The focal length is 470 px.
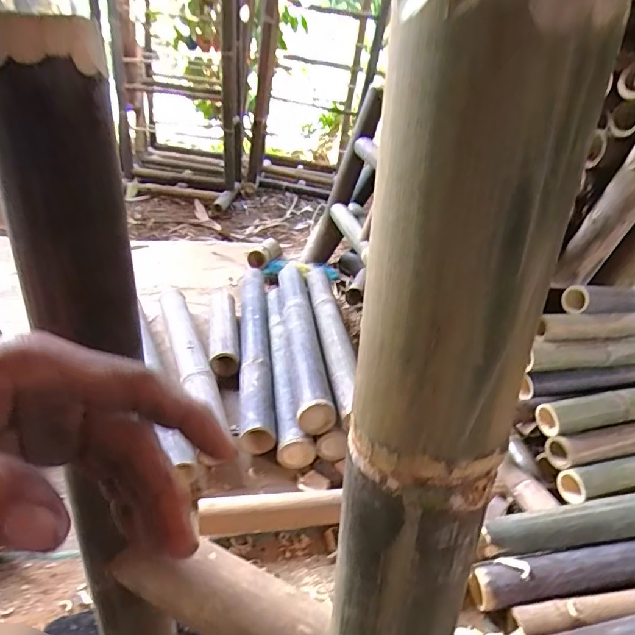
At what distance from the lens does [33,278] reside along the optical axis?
0.262 m

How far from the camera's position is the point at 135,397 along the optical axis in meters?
0.202

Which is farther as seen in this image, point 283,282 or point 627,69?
point 283,282

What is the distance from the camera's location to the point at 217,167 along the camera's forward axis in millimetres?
2770

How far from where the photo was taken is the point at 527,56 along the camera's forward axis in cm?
11.5

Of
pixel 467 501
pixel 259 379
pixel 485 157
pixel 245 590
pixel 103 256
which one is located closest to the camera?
pixel 485 157

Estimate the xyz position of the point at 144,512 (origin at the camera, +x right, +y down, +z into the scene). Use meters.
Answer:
(-0.083, 0.093, 0.222)

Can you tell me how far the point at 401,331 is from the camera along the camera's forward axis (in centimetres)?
15.9

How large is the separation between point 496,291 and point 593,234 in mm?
1118

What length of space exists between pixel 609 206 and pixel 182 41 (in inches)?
92.09

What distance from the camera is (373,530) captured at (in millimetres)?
195

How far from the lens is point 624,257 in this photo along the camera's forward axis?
3.686 feet

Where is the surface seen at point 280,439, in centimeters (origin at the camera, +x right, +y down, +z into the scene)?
(-7.0, 23.2, 88.3)

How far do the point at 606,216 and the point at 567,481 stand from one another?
0.605 m

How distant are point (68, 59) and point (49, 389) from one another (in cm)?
15.3

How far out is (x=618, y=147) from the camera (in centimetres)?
99.7

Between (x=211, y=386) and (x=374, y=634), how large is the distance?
852 mm

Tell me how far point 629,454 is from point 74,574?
94.2 centimetres

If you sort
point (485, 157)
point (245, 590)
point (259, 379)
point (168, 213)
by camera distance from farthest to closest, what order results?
point (168, 213) > point (259, 379) > point (245, 590) > point (485, 157)

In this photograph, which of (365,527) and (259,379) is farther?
(259,379)

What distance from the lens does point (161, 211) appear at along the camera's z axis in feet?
8.116

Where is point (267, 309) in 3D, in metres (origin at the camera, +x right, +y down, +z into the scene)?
(-0.139, -0.023, 1.283)

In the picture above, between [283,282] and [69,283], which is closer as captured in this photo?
[69,283]
